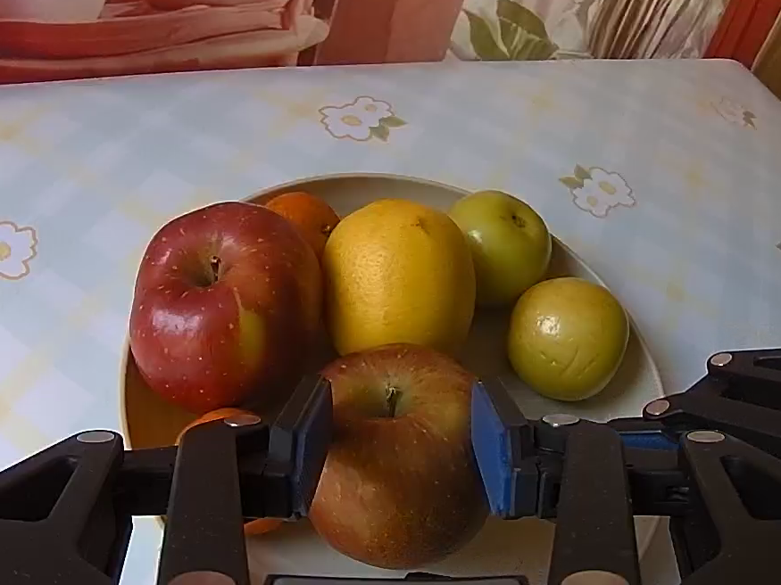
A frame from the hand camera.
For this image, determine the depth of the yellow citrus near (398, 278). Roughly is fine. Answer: 0.21 m
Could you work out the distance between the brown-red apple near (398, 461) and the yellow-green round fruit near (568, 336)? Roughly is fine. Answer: 0.10 m
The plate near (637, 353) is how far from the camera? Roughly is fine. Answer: 0.26 m
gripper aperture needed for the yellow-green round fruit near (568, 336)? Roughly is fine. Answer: 0.05 m
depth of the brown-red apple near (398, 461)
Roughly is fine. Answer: 0.15 m
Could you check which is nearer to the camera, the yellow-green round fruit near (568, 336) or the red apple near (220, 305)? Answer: The red apple
